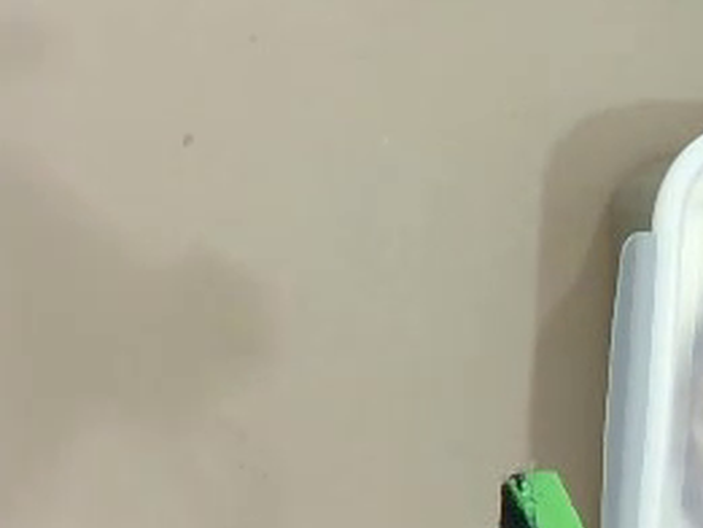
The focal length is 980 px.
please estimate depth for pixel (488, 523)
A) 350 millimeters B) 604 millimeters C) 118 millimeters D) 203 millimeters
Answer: A
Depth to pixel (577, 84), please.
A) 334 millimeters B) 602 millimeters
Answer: A
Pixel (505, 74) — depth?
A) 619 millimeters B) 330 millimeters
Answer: B
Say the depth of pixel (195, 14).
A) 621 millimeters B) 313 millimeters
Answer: B
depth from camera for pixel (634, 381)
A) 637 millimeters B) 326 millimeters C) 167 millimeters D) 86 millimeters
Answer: B
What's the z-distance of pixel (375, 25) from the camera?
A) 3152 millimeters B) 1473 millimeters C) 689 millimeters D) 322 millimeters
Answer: D
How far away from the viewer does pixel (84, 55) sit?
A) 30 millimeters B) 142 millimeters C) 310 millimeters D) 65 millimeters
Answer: C
